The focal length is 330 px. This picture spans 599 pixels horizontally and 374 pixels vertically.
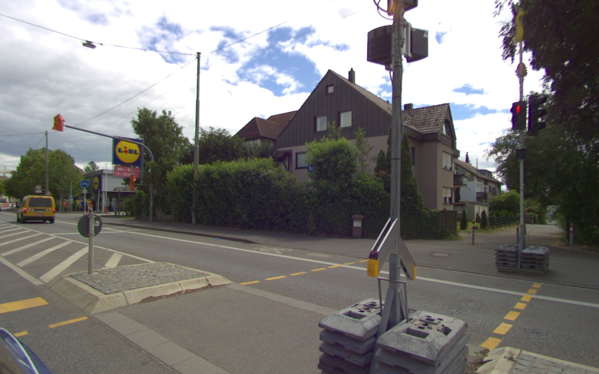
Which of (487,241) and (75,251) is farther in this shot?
(487,241)

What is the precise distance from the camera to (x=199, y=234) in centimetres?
1524

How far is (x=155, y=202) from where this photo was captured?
75.5ft

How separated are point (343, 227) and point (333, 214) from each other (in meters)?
0.68

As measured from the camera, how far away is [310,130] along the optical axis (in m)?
27.4

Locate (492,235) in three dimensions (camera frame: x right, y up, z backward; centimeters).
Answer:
(1047, -254, -1837)

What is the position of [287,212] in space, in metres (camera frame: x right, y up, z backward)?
(-0.57, -1.12, -15.25)

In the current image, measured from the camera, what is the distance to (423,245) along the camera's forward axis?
11.0 m

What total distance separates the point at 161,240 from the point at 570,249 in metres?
14.5

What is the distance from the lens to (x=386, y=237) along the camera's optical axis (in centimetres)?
1382

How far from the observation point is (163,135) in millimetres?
32737

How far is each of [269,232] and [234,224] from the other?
3200 mm

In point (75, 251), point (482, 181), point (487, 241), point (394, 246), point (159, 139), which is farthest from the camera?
point (482, 181)

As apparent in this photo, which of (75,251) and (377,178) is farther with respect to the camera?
(377,178)

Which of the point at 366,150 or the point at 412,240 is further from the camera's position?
the point at 366,150

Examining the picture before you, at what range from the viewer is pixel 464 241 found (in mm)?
14154

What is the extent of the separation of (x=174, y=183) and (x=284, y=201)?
8.96 metres

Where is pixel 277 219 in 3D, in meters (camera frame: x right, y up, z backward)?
(-1.01, -1.46, -15.27)

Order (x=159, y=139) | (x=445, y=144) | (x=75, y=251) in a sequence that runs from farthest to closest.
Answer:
(x=159, y=139) → (x=445, y=144) → (x=75, y=251)

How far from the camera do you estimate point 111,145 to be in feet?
98.5

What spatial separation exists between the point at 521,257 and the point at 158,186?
2084cm

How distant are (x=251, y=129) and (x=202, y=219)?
14.6 m

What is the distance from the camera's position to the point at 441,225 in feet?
47.5
